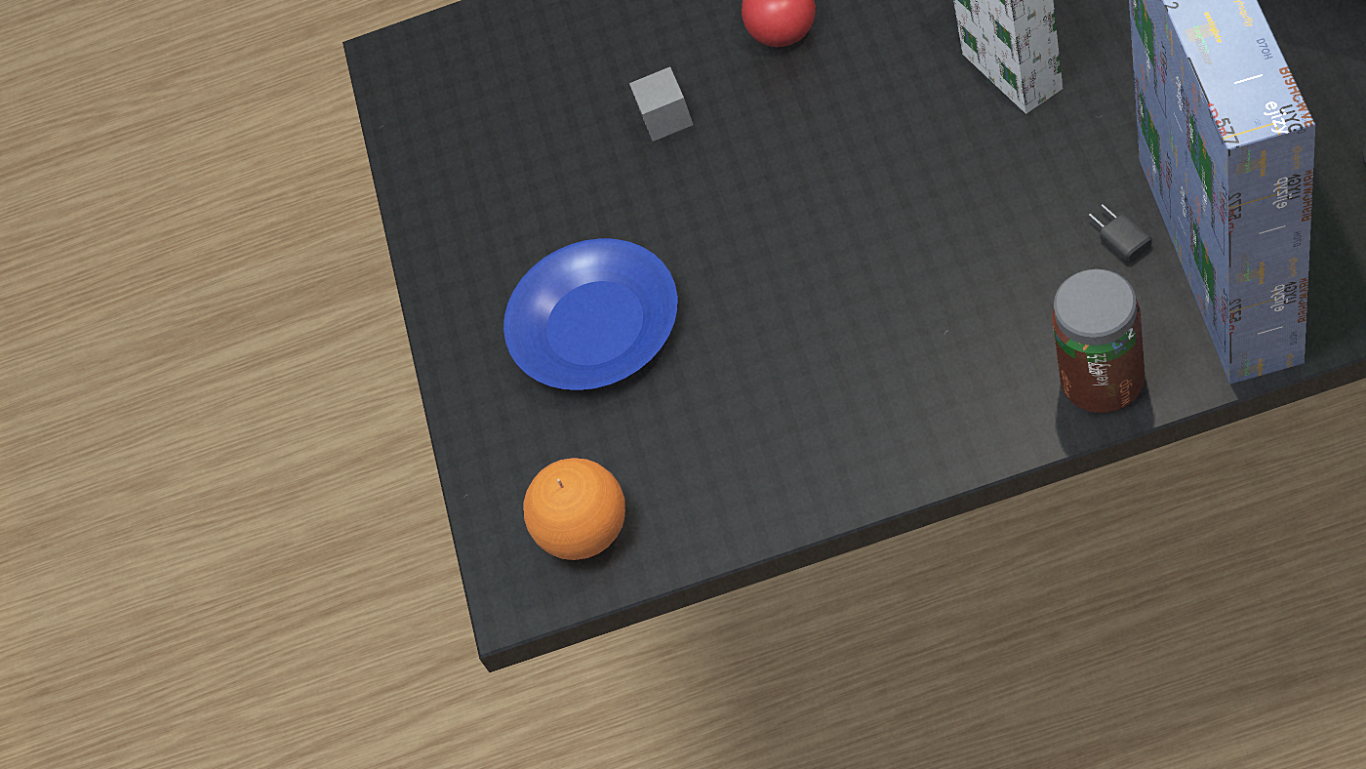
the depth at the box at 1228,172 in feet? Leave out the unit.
4.5
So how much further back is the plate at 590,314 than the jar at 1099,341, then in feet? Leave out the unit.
0.8
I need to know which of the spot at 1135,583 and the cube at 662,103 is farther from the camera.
spot at 1135,583
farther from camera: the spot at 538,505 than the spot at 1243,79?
Yes
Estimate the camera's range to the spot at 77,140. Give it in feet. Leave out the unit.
10.4
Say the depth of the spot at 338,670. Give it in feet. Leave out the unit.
8.5
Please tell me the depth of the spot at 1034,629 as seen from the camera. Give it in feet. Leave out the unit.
8.0
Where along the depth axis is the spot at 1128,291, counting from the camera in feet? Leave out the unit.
5.0
